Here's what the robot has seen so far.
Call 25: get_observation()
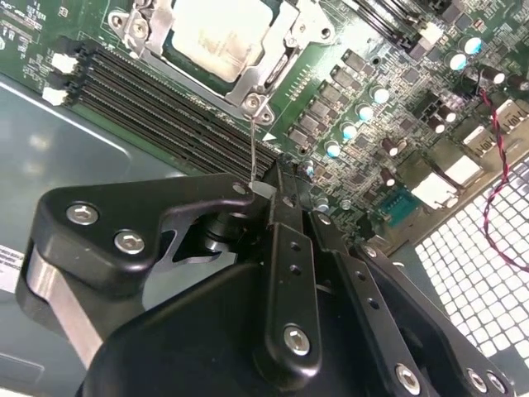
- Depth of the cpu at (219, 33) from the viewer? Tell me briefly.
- Somewhere near 0.165 m.
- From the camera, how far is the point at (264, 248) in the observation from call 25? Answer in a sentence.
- Its depth is about 0.093 m.
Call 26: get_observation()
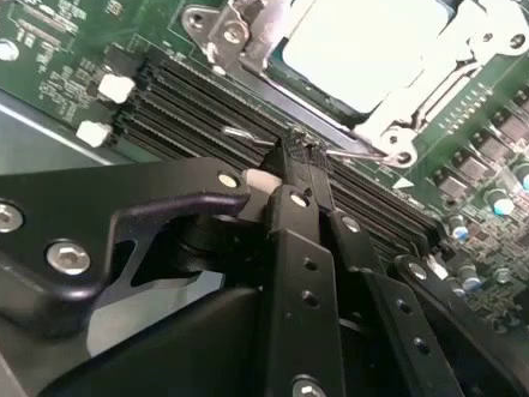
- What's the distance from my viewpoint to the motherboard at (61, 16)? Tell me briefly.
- About 0.160 m.
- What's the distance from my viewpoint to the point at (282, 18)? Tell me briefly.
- Roughly 0.152 m.
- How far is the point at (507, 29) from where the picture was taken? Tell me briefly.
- 0.157 m, roughly.
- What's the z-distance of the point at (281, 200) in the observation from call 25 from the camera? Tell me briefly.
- 0.120 m from the camera.
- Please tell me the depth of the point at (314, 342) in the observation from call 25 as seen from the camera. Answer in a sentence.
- I'd estimate 0.064 m.
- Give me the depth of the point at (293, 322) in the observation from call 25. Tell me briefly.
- 0.066 m from the camera.
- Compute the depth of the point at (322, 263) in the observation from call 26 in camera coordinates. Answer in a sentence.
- That's 0.095 m.
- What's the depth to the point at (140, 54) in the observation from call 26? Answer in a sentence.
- It's about 0.155 m away.
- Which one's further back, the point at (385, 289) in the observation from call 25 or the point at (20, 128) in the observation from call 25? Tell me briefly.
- Farther: the point at (20, 128) in the observation from call 25
